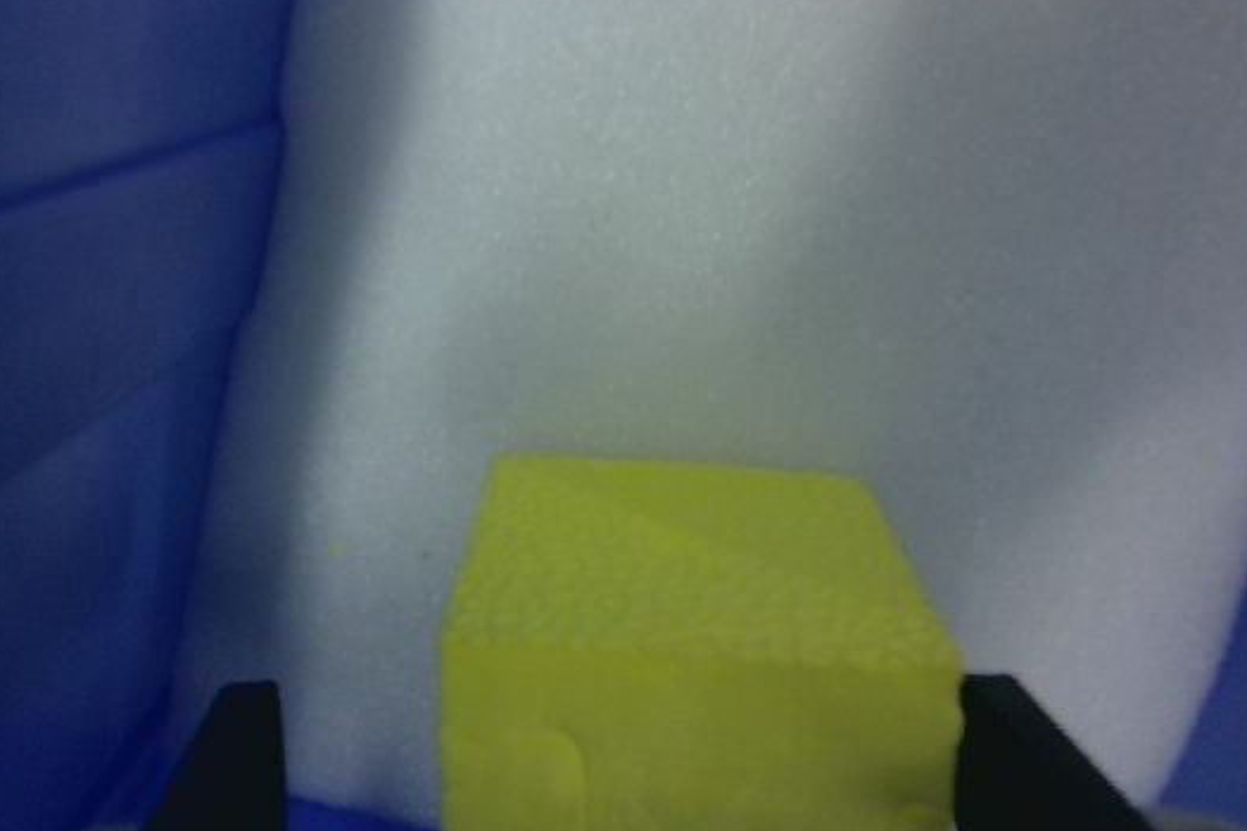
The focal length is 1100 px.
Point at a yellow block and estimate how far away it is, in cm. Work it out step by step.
Location: (704, 665)
Edge pixels: (442, 667), (960, 667)
Size in the image = 960 - 442 = 518 px
Real size ≈ 5.8 cm
Distance = focal length * real size / size in the image = 1100 * 5.8 / 518 = 12.3 cm
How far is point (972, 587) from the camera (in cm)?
18.5
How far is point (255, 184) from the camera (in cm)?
17.3
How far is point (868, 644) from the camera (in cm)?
12.6
